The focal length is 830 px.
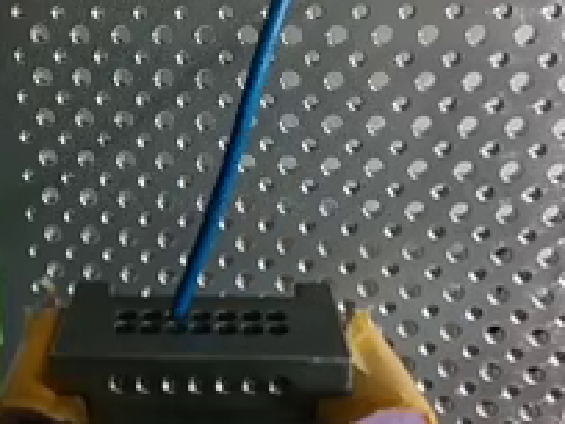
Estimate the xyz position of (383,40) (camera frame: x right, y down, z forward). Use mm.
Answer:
(45, -77, 380)

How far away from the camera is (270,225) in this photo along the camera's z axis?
0.41 meters

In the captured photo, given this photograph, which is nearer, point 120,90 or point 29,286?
point 120,90

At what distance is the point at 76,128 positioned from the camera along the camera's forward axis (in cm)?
40.0

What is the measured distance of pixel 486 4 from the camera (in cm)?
37.2

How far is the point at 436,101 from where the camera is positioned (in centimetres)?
38.5

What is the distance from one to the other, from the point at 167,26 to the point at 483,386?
0.23 metres

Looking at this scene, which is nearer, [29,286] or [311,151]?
[311,151]

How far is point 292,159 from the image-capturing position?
401mm

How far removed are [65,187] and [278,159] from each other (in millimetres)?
108

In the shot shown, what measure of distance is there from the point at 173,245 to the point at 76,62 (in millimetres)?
101

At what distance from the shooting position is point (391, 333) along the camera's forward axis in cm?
42.0

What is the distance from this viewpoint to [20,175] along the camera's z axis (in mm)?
409

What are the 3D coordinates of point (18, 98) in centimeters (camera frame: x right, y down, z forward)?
(-12.9, -5.6, 39.8)

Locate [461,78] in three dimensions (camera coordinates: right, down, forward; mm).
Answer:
(78, -59, 382)

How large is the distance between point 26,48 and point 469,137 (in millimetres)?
211

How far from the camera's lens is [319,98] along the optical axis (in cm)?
38.8

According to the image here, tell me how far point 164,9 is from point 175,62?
0.02m

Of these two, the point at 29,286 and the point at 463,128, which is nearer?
the point at 463,128

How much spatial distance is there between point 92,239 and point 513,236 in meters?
0.20

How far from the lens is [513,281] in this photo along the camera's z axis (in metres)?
0.41
